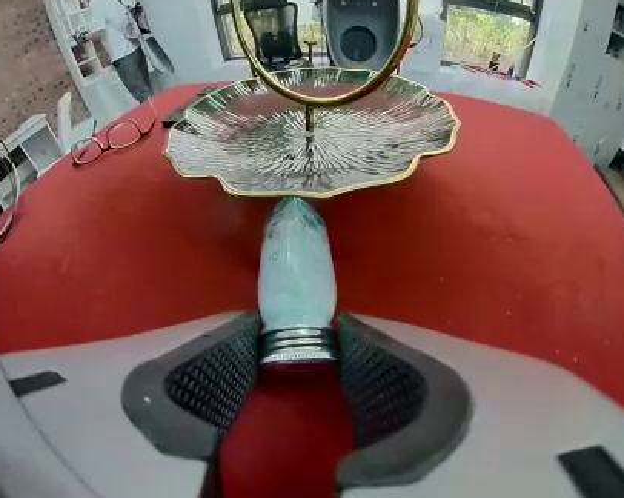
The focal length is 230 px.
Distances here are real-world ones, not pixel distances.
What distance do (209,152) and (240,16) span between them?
0.133 metres

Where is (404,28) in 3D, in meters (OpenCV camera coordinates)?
(0.060, -0.132, 0.098)

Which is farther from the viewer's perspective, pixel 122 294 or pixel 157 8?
pixel 157 8

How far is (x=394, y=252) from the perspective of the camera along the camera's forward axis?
0.142m

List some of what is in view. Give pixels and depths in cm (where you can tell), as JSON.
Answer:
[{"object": "pale teal bullet-shaped tube", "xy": [294, 266]}, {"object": "tiered leaf-dish stand", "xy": [311, 132], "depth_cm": 20.3}]

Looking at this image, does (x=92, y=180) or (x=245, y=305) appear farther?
(x=92, y=180)

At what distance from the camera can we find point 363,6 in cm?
60.1

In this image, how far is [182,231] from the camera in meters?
0.163

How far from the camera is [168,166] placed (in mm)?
218

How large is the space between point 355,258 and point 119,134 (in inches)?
17.31

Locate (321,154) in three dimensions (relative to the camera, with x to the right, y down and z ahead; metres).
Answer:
(0.009, -0.079, 0.184)

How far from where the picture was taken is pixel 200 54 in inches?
85.38

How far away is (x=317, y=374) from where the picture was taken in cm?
11.7

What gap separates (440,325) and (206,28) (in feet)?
11.452

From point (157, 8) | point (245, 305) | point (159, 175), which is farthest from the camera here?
point (157, 8)

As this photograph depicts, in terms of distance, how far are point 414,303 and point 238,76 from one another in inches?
127.95

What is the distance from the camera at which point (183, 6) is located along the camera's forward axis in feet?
5.367

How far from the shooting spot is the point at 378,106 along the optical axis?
0.679 feet
